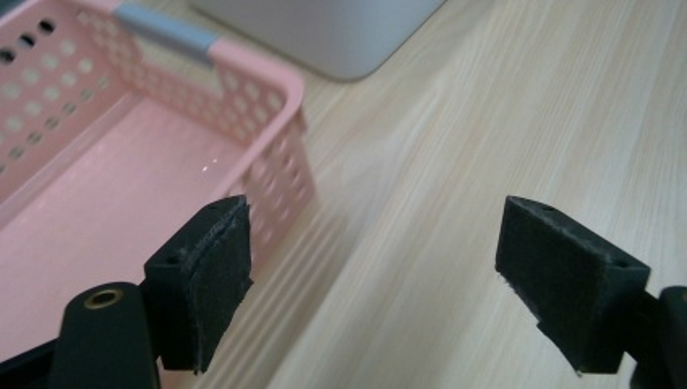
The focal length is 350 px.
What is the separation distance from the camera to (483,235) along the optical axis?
19.6 centimetres

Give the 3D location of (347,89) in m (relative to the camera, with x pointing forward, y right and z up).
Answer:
(0.258, 0.003, 0.077)

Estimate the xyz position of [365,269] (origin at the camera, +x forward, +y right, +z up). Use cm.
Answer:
(19.5, 1.2, -4.2)

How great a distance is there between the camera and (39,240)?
0.23m

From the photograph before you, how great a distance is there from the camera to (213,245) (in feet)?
0.24

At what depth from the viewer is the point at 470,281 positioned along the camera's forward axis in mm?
186

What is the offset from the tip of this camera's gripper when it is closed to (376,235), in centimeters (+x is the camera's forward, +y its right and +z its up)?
(9.0, 1.0, -1.7)

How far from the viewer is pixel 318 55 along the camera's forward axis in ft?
0.82

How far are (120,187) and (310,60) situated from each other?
16.1cm

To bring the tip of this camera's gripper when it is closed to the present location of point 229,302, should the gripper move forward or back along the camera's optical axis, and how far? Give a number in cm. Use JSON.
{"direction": "back", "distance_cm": 3.1}

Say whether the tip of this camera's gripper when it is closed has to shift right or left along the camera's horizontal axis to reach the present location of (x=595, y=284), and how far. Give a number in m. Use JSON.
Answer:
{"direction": "right", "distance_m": 0.039}

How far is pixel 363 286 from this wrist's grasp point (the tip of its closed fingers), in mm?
89

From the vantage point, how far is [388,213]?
0.21 m

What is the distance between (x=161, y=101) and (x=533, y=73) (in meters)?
0.27

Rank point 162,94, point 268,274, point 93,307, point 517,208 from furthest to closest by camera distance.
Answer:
point 162,94, point 268,274, point 517,208, point 93,307

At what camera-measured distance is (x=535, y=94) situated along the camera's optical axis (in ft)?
0.77

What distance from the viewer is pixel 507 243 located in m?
0.10

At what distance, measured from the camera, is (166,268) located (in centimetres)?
6.3

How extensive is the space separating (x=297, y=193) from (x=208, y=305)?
0.414ft

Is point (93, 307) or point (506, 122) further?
point (506, 122)

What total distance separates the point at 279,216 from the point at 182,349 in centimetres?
12.3

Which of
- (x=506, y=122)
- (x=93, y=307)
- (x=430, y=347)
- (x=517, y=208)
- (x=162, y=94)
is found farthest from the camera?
(x=162, y=94)

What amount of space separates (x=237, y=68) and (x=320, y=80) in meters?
0.11

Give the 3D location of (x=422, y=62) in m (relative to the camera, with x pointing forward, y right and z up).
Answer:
(0.262, 0.059, 0.099)

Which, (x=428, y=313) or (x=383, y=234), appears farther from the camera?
(x=383, y=234)

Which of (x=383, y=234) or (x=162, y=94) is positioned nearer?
(x=383, y=234)
